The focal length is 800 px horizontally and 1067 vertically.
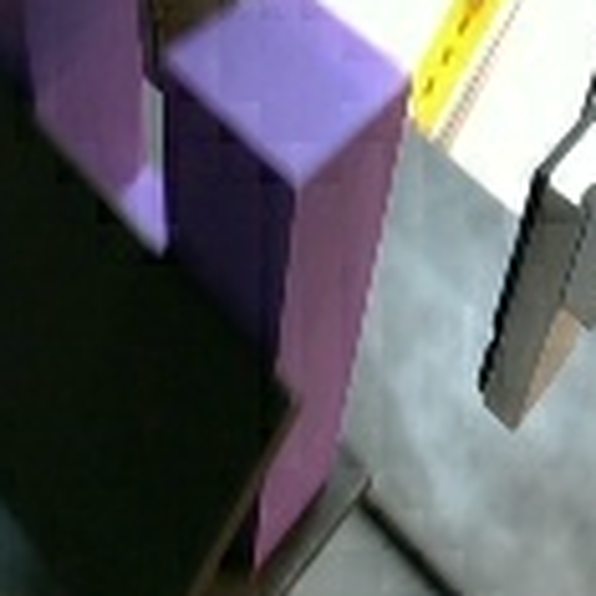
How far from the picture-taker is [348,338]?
0.545 feet

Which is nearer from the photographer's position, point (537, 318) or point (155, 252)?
point (537, 318)

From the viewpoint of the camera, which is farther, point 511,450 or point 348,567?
point 511,450

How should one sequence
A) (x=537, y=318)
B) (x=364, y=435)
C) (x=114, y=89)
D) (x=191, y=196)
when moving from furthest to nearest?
(x=364, y=435) > (x=114, y=89) > (x=191, y=196) > (x=537, y=318)

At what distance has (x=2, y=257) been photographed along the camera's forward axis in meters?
0.161

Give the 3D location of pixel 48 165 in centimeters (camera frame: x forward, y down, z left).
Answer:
(15.9, -2.0, 5.0)

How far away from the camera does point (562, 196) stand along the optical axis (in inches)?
4.06

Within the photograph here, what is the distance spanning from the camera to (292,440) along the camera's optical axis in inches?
6.62

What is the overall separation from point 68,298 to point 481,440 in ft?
0.911

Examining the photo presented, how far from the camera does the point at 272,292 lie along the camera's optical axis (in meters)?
0.134

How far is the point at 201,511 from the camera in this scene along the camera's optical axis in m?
0.140

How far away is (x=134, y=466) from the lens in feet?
0.477

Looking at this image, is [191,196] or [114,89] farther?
[114,89]

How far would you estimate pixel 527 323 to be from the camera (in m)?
0.113

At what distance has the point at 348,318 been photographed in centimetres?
16.1

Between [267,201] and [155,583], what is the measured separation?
0.185 ft

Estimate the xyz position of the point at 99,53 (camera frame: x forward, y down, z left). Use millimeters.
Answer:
(176, -40, 44)

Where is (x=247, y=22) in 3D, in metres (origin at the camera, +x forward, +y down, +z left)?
(0.136, -0.035, 0.009)

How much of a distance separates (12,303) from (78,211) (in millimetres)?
20

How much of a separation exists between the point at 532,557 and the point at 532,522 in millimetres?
14

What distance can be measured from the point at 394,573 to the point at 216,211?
220mm

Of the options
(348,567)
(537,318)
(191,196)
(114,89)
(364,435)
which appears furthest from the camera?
(364,435)

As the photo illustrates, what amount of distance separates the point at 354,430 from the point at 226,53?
0.868 ft
